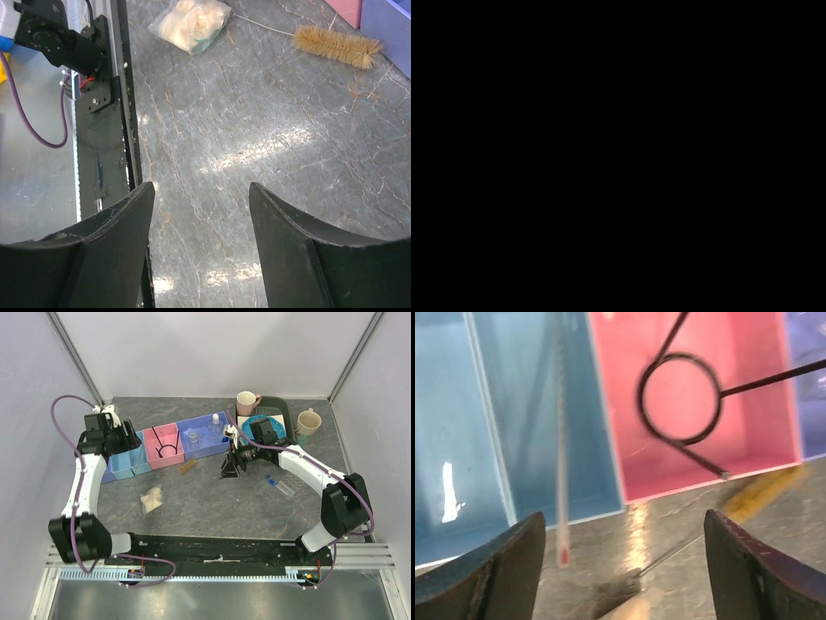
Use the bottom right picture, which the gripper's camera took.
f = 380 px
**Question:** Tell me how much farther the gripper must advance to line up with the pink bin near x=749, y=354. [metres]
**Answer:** Roughly 0.209 metres ahead of the tips.

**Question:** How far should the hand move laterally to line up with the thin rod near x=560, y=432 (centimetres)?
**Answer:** Around 5.4 centimetres to the left.

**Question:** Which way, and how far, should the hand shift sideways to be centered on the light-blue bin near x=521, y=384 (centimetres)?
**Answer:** About 8.3 centimetres to the left, I think.

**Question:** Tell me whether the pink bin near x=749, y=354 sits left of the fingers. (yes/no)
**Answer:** No

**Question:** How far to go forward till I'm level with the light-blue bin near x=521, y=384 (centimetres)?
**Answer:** About 16.6 centimetres along the axis.

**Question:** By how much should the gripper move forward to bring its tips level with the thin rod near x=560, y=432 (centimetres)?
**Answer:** 14.3 centimetres from the fingertips.

